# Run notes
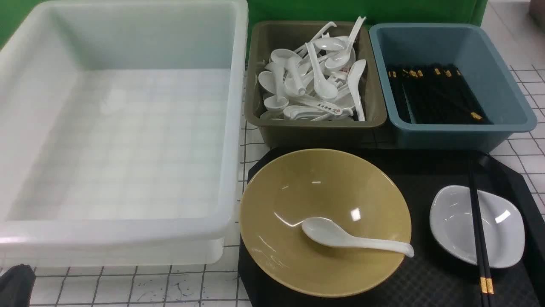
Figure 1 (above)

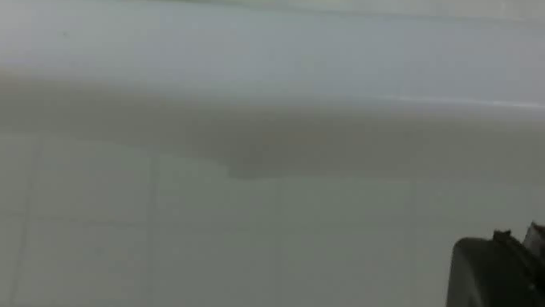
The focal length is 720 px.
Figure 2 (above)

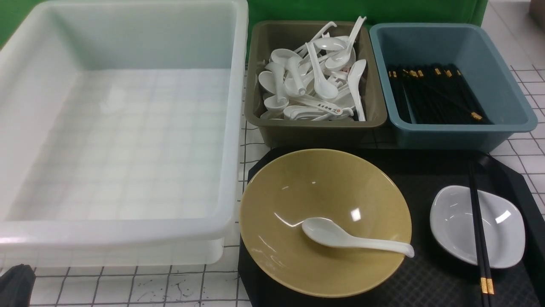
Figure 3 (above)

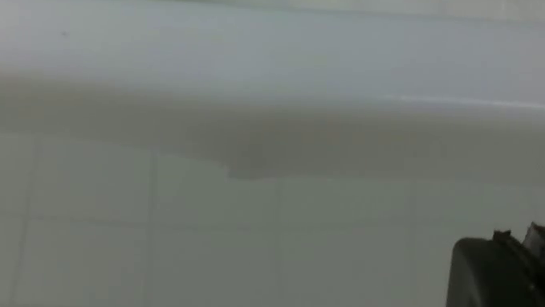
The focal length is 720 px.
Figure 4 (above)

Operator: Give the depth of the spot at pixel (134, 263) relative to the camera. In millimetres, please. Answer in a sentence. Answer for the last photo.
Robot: The depth is 204 mm.
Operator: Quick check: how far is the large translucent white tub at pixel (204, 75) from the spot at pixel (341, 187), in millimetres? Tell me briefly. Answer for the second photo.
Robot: Around 53 mm.
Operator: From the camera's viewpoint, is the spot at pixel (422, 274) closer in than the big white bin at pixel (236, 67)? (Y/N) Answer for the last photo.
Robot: N
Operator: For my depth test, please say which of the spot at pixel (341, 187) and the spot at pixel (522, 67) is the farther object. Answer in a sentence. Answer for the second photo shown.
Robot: I think the spot at pixel (341, 187).
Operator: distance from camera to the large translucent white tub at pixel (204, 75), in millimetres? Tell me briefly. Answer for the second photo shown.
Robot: 132 mm or so.
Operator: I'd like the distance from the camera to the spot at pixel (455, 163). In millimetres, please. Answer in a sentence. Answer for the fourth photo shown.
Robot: That's 140 mm.
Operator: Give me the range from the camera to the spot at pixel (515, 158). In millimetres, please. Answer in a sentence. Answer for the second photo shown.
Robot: The depth is 140 mm.
